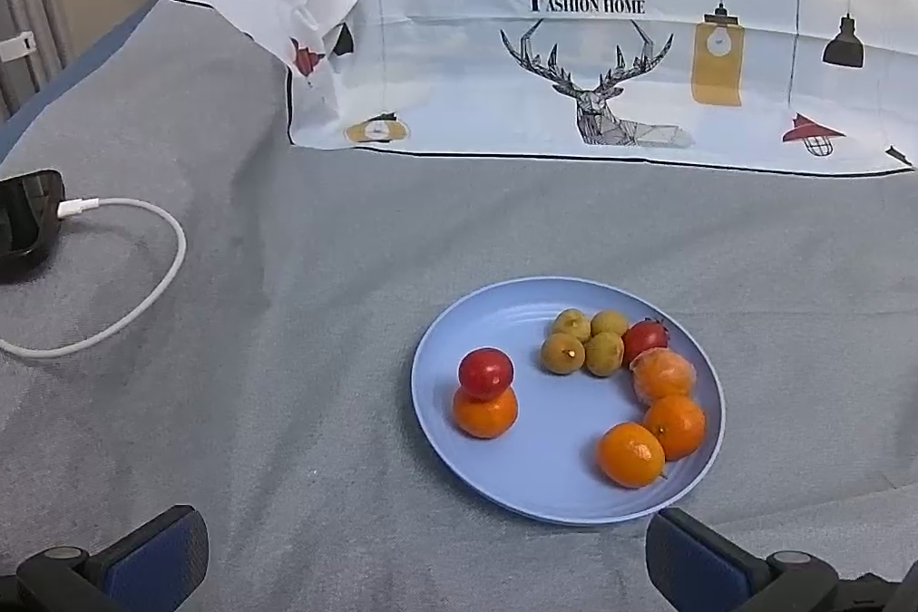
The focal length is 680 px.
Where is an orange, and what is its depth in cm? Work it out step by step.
Pixel: (629, 454)
Endpoints: (605, 472), (656, 439)
Span in the image = sqrt((656 - 605)**2 + (472 - 439)**2) = 61 px
Actual span ~ 3.5 cm
Depth = focal length * actual span / span in the image = 680 * 3.5 / 61 = 39.0 cm
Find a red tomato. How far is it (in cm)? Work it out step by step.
Pixel: (483, 372)
Endpoints: (466, 392), (505, 353)
Span in the image = sqrt((505 - 466)**2 + (392 - 353)**2) = 55 px
Actual span ~ 3.0 cm
Depth = focal length * actual span / span in the image = 680 * 3.0 / 55 = 37.1 cm
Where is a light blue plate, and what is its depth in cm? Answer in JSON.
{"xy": [539, 471], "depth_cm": 38.4}
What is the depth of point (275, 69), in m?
0.533
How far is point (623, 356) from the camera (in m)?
0.429
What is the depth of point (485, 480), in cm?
37.9
